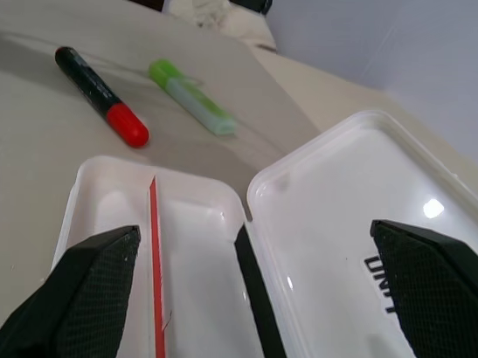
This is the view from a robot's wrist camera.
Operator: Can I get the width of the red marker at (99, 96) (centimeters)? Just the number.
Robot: 1.8
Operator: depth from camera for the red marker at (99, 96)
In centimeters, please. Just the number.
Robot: 25.3
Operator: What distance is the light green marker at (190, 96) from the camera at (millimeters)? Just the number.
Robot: 312
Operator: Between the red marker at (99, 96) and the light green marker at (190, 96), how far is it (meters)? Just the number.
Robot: 0.087
